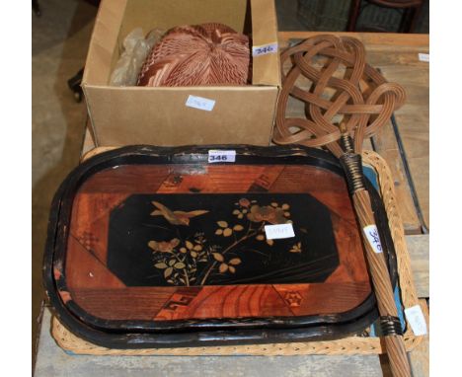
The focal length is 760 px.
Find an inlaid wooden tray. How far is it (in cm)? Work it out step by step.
Pixel: (207, 250)
Opposite edges: (47, 247), (391, 250)
Span in the image = √((391 - 47)² + (250 - 247)²) = 344 px
Actual span ≈ 46.1 cm
Depth = focal length · actual span / span in the image = 760 · 46.1 / 344 = 101.8 cm
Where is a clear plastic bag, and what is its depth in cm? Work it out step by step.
Pixel: (133, 56)
Opposite edges: (115, 86), (154, 29)
Span in the image = √((154 - 115)² + (86 - 29)²) = 69 px
Actual span ≈ 10.8 cm
Depth = focal length · actual span / span in the image = 760 · 10.8 / 69 = 119.0 cm
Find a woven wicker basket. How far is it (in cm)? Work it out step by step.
Pixel: (282, 348)
Opposite edges: (63, 348), (410, 265)
Span in the image = √((410 - 63)² + (348 - 265)²) = 357 px
Actual span ≈ 45.7 cm
Depth = focal length · actual span / span in the image = 760 · 45.7 / 357 = 97.3 cm
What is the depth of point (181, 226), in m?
1.039
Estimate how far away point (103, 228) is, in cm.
102.9
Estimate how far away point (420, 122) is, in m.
1.247
